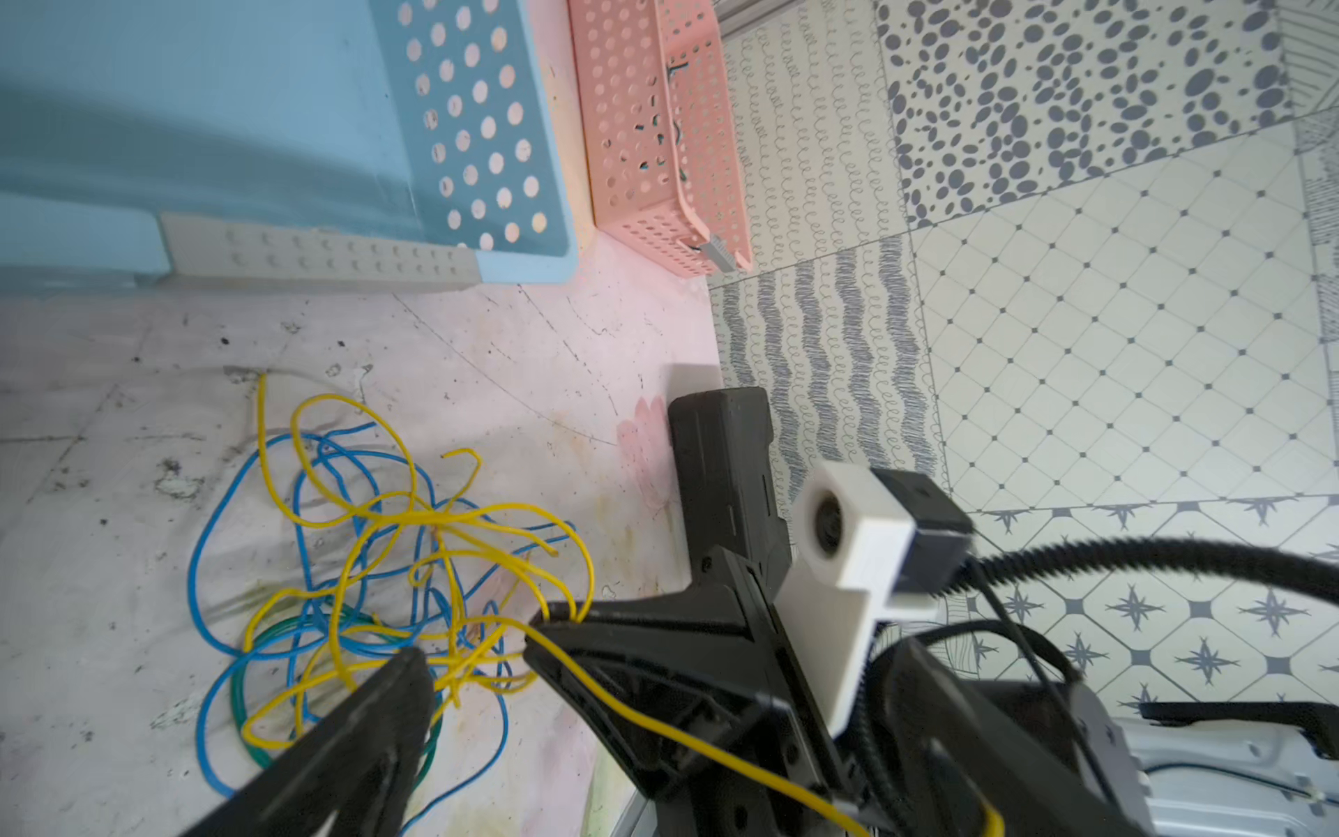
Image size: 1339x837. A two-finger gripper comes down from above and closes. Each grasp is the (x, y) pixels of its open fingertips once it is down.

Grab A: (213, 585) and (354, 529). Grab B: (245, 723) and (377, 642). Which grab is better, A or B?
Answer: B

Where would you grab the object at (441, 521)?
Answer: [[229, 707], [382, 601]]

